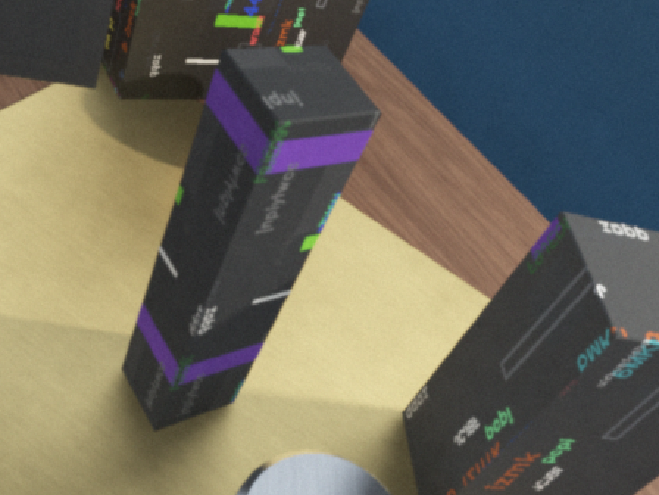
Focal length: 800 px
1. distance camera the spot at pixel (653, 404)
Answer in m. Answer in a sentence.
It's roughly 0.329 metres from the lens.
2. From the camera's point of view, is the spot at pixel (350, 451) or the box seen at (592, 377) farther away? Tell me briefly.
Looks like the spot at pixel (350, 451).
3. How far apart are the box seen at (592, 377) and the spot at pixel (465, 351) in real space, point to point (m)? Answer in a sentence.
That's roughly 0.087 metres.
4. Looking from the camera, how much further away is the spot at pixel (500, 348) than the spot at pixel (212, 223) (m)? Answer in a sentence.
Depth difference is 0.061 metres.
